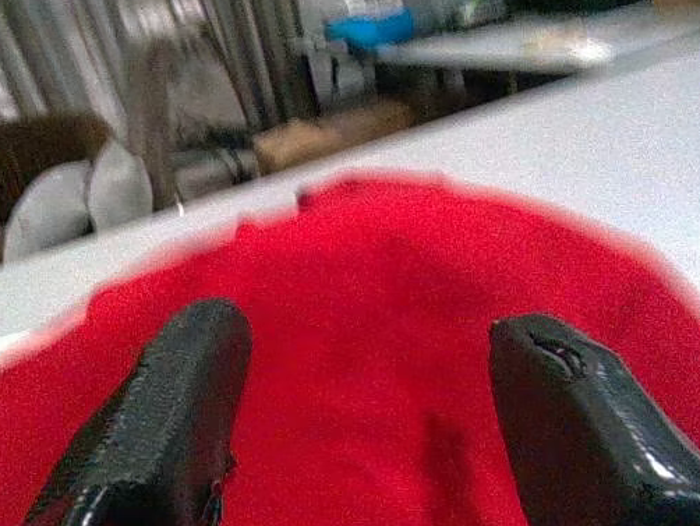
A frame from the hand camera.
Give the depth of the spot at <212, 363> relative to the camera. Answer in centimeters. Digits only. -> 7.7
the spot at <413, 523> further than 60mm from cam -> Yes.
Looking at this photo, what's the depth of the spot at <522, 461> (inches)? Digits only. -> 3.5
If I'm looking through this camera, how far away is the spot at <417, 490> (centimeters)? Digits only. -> 11.1
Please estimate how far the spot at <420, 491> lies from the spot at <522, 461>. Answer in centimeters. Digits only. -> 2.9
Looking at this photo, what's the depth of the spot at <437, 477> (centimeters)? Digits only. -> 11.6
